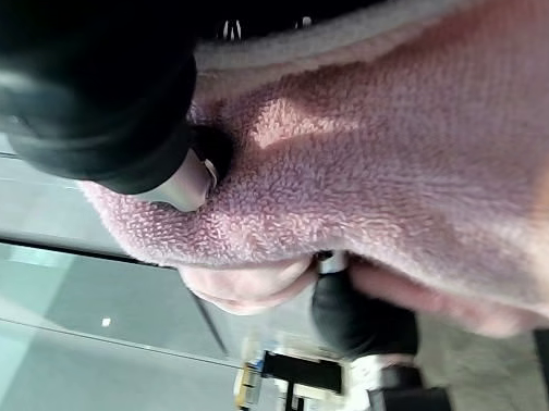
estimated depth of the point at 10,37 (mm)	42
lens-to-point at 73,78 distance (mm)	48
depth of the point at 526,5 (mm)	110
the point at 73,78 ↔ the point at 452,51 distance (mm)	108
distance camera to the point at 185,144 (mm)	92
